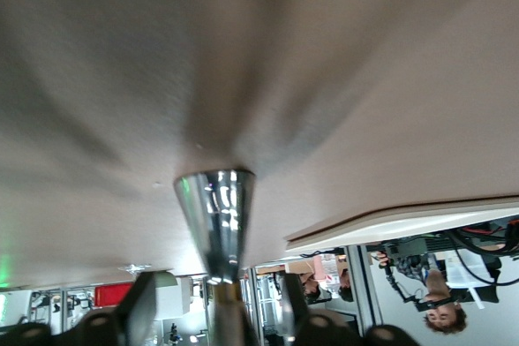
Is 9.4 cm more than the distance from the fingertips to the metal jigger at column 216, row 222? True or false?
True.
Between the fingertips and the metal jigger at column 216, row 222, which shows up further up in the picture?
The metal jigger at column 216, row 222.
